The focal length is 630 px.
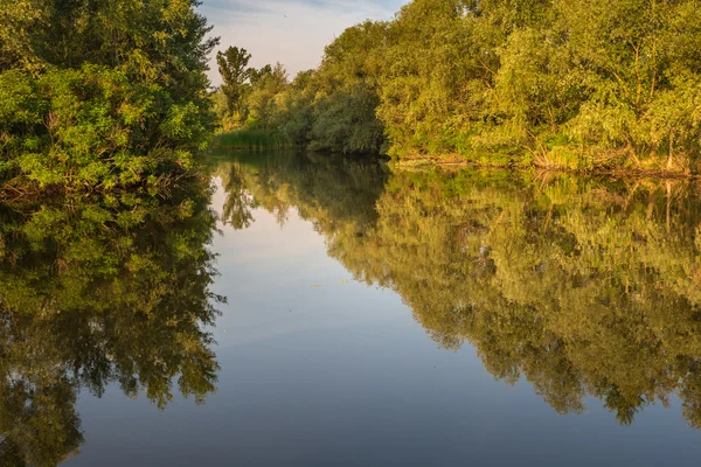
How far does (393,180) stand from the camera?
3603cm

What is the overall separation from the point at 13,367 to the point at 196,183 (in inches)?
1084

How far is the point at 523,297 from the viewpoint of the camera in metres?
10.8

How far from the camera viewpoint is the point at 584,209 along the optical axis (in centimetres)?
2081

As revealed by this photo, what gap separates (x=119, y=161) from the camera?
23828 mm

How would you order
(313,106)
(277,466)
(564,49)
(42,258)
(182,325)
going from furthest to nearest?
(313,106)
(564,49)
(42,258)
(182,325)
(277,466)

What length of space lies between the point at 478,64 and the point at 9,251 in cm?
3313

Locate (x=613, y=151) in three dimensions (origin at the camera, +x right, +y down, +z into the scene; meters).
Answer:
(13.93, -4.35, 33.22)

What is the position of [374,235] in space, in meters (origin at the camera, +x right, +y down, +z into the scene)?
(0.67, 0.05, 17.69)

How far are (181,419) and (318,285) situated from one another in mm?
6272

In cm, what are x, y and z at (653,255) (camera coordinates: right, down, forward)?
(663, 47, 1373)

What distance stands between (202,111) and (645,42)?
22052mm

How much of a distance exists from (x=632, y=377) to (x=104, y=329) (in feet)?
23.6

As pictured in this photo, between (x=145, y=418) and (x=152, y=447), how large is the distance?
0.68 meters

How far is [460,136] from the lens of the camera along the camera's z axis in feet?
147

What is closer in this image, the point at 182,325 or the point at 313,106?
the point at 182,325

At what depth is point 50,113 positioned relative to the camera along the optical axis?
22672mm

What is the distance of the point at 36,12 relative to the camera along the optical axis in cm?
2122

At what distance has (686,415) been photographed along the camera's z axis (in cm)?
666

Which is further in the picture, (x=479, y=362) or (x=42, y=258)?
(x=42, y=258)

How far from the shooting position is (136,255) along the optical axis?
14.7 m

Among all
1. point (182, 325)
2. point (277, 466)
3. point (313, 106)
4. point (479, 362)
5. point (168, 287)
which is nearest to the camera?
point (277, 466)

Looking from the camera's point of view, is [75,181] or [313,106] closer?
[75,181]
